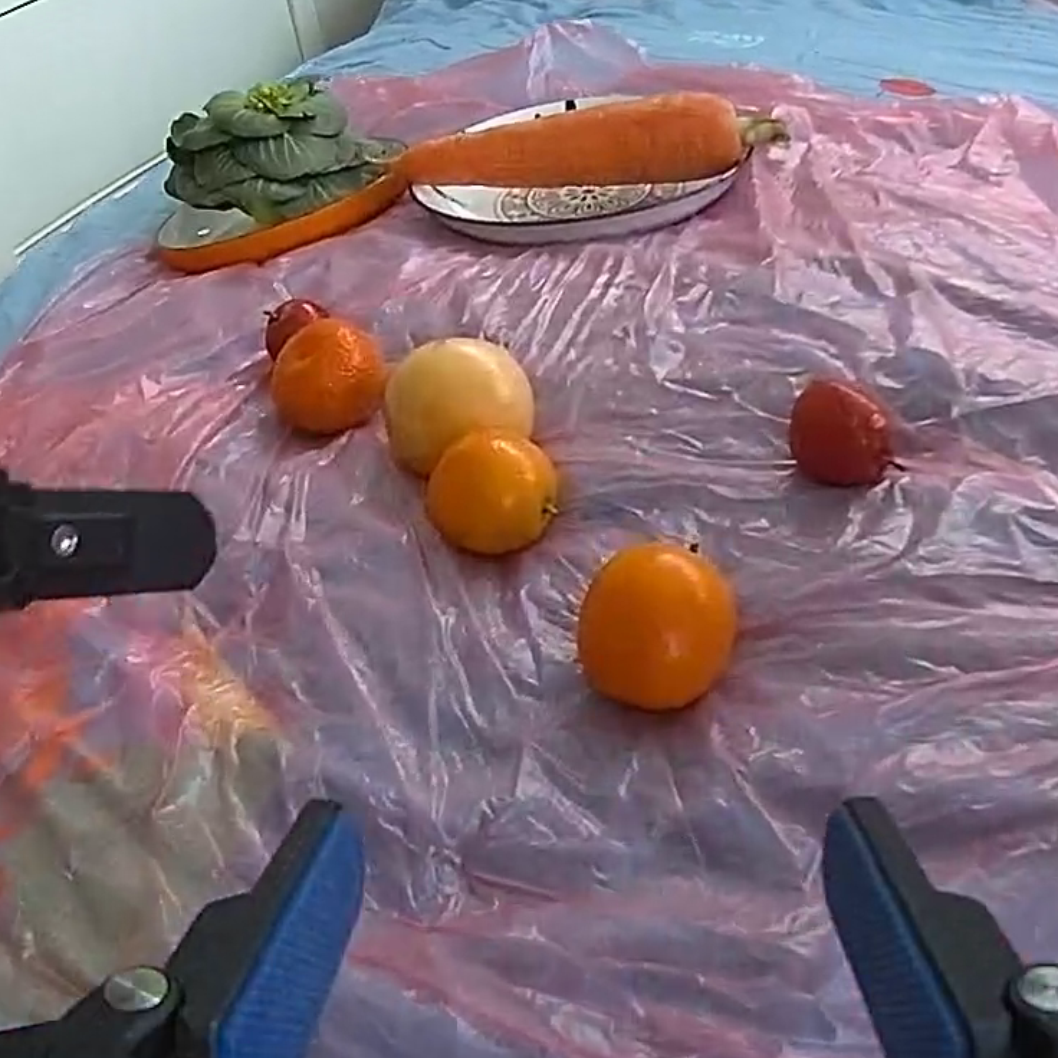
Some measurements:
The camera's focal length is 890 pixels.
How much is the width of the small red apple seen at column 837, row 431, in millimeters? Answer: Best guess: 30 mm.
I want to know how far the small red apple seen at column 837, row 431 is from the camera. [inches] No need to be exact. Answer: It's 10 in away.
